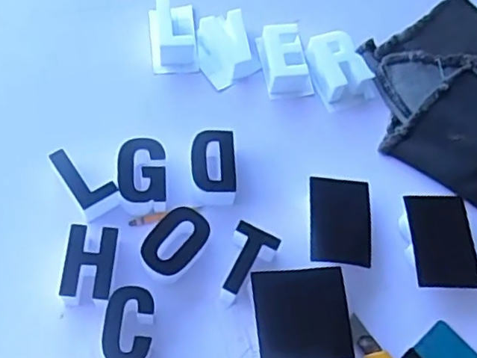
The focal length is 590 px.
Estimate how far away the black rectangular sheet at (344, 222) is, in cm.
69.3
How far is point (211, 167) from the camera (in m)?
0.70
